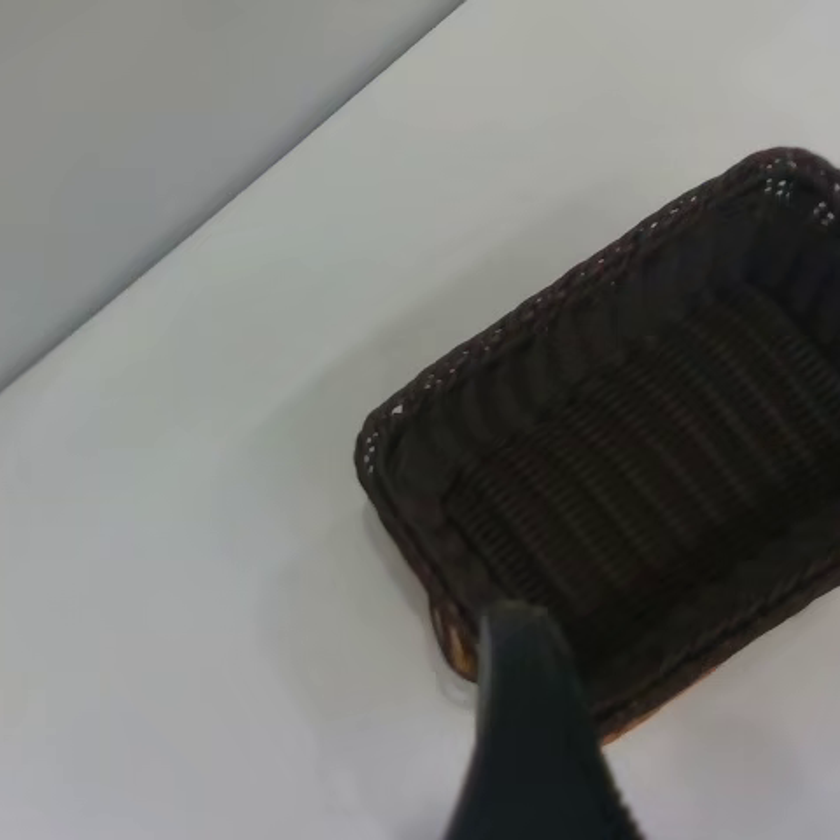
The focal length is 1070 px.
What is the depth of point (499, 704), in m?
0.101
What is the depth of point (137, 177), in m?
0.758
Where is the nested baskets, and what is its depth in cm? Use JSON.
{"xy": [658, 490], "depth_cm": 60.5}
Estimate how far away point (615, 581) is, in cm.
59.1
